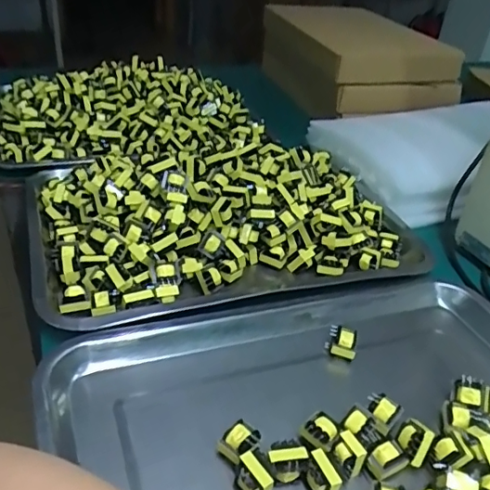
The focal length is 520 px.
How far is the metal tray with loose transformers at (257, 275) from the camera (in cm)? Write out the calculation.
Endpoints: (30, 250), (429, 252)
True span: about 41.2 cm
Span in pixels = sqrt((429 - 30)^2 + (252 - 250)^2) = 399 px
Distance = focal length * true span / span in pixels = 520 * 41.2 / 399 = 53.7 cm
